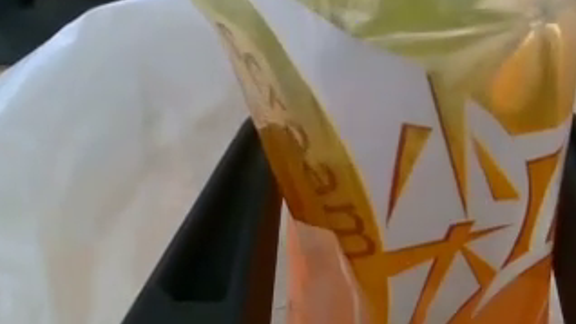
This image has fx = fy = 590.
the depth at the spot at pixel 4,190 (centimeters)?

15.6

If I'm looking through this camera, how far away is the spot at pixel 205,239 (centimeters)?

9.4

As seen in the photo, which lies farther from the camera: the spot at pixel 176,181 or the spot at pixel 9,209?

spot at pixel 176,181

Depth estimate for the spot at pixel 134,201, please. [centimeters]

19.6

the spot at pixel 211,60 further than 30cm from cam

No.

If I drew a straight line from the spot at pixel 176,181 to the spot at pixel 4,190, how long would it be (centimeters)?

6.1

how far apart the spot at pixel 9,209 and the spot at pixel 245,308
[centimeters]

9.8

Estimate how far from the lens the spot at pixel 245,308 is. [centimeters]

8.2

